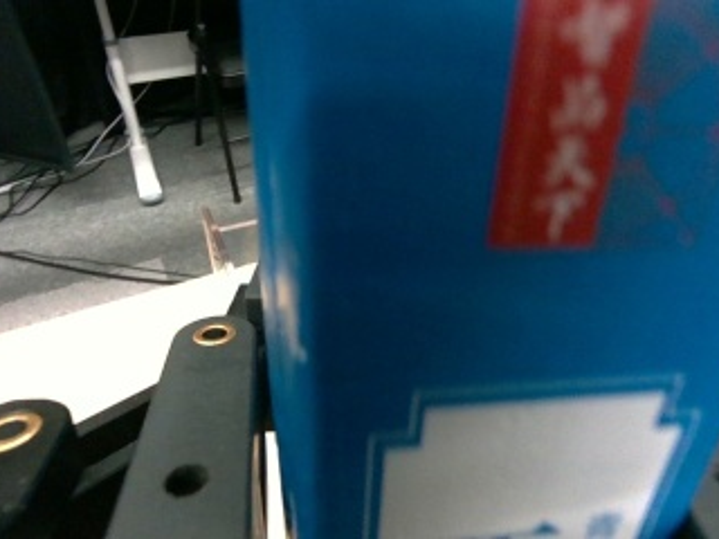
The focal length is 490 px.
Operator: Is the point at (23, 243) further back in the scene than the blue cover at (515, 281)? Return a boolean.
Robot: True
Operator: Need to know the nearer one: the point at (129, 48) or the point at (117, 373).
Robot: The point at (117, 373).
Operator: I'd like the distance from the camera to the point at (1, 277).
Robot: 127 centimeters.
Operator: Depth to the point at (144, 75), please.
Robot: 166 centimeters.
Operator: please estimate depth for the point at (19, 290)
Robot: 124 centimeters.
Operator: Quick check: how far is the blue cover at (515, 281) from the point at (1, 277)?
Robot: 156 centimeters.
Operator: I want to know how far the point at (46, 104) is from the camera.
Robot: 132 centimeters.
